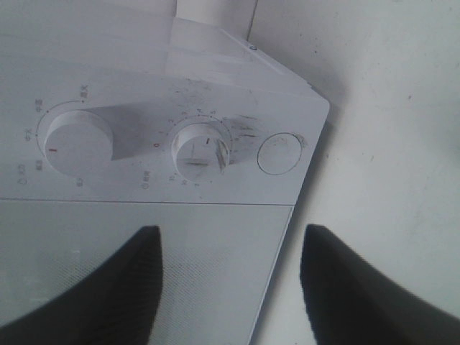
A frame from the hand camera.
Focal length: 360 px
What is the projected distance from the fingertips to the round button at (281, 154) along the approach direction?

14.9 cm

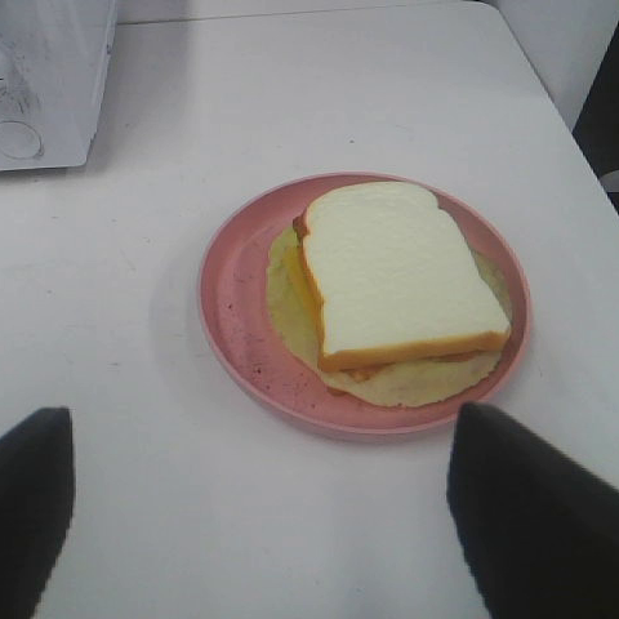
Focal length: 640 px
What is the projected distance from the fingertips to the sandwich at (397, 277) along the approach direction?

26.1 cm

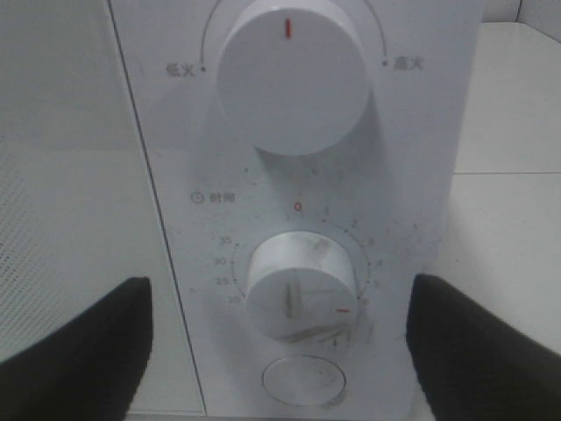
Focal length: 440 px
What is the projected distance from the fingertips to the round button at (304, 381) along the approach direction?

4.7 cm

